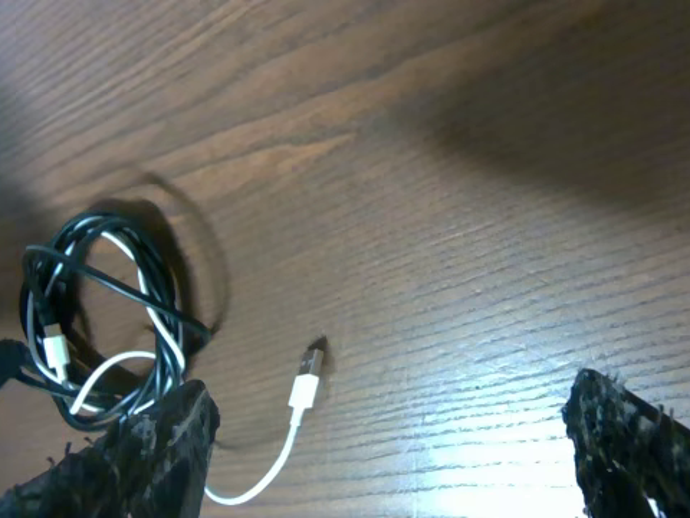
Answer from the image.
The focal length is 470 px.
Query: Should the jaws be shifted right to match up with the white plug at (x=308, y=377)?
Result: Nope
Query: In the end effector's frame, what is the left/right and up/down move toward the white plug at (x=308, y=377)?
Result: Shift 3.4cm left and 7.2cm down.
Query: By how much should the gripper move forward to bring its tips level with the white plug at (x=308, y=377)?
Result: Around 10.4cm forward.
